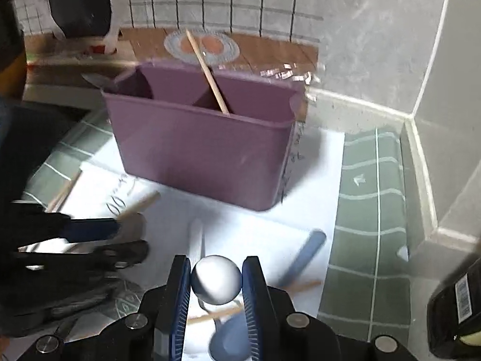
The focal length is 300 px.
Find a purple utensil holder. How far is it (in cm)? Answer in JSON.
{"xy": [175, 138], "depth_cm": 27.0}
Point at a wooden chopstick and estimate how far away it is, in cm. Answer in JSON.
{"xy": [218, 92], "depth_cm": 28.9}
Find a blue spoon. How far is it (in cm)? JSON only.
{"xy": [229, 346], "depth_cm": 20.1}
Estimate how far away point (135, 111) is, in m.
0.266
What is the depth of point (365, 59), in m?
0.313
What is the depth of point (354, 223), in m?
0.279
